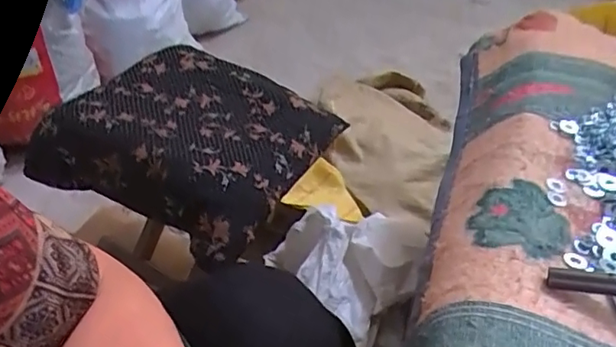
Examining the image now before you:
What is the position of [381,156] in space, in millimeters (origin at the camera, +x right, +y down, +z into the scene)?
(149, -35, 1128)

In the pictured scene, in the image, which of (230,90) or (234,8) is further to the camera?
(234,8)

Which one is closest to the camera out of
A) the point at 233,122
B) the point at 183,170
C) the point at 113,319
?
the point at 113,319

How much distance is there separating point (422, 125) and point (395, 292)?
53.2 cm

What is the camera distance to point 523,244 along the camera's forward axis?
0.454 meters

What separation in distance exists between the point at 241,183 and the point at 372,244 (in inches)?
8.68

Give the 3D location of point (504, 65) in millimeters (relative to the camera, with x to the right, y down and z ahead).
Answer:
(248, -137, 709)

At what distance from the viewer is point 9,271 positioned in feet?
0.915

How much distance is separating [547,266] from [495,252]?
0.130 ft

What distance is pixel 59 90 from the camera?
112.4 centimetres

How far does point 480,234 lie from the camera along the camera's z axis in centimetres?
47.1

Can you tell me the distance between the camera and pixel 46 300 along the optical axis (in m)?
0.299

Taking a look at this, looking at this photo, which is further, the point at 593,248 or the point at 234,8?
the point at 234,8

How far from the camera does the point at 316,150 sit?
0.815 m

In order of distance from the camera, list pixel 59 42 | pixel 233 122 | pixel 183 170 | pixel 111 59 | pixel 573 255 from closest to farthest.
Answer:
pixel 573 255 < pixel 183 170 < pixel 233 122 < pixel 59 42 < pixel 111 59

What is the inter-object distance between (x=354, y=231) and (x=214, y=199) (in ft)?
0.756

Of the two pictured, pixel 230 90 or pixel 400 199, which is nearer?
pixel 230 90

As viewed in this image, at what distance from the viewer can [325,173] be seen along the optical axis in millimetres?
1072

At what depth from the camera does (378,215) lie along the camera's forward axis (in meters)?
0.940

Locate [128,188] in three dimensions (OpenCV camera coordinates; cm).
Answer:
(-24.4, 2.0, 75.7)

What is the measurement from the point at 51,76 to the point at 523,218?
95.9 centimetres

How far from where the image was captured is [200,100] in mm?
844

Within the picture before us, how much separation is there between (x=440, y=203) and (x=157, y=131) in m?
0.407
